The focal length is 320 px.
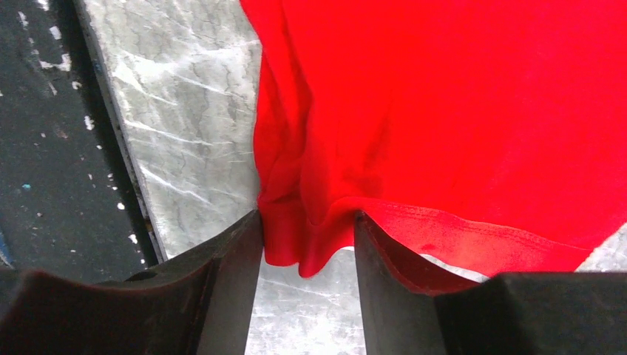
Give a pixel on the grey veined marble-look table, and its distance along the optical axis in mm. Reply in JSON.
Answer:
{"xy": [185, 111], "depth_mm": 122}

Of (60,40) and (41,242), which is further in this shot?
(41,242)

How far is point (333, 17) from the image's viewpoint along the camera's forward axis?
0.341ft

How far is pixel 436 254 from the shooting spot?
6.61 inches

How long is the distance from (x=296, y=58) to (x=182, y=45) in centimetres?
3.9

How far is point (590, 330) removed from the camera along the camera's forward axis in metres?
0.029

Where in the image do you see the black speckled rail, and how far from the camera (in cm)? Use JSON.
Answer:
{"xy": [44, 111], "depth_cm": 11.8}

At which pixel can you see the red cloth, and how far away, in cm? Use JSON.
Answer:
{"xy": [458, 111], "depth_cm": 12.5}

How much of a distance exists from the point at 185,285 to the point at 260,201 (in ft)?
0.253

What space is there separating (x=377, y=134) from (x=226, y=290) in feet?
0.263

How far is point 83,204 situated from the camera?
14.2cm

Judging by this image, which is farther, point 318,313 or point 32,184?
point 318,313

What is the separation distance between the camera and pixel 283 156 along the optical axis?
0.129 m

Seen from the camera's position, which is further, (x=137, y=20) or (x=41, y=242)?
(x=41, y=242)

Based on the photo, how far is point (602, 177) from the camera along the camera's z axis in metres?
0.144

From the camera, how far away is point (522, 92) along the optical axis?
0.122 m

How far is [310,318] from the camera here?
20.3cm

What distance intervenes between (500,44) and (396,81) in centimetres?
3.8

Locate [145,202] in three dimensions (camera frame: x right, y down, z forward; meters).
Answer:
(-0.079, 0.012, 0.145)

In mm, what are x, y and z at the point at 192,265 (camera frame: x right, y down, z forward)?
(-32, 23, 81)
